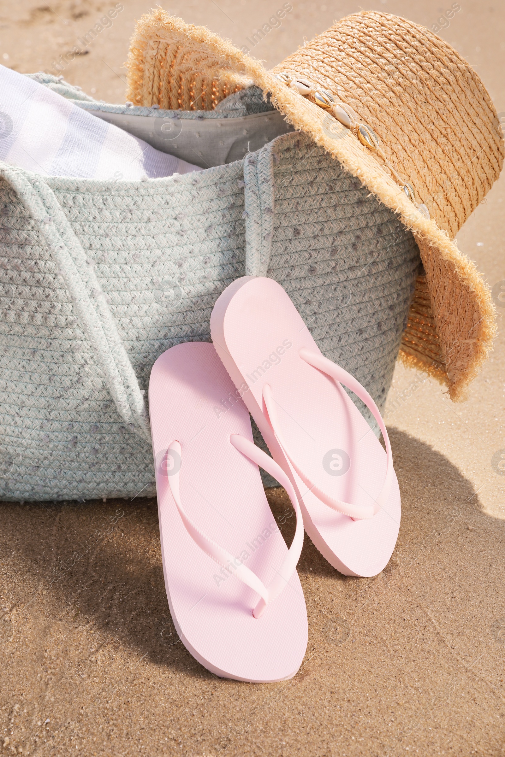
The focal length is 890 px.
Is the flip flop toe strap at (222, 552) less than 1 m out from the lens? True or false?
True
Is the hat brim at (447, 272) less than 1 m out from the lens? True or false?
True
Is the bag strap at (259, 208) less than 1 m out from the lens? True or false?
True
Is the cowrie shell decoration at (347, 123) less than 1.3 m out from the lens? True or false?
True
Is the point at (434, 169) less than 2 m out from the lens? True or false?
True
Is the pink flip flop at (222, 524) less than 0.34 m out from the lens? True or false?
False
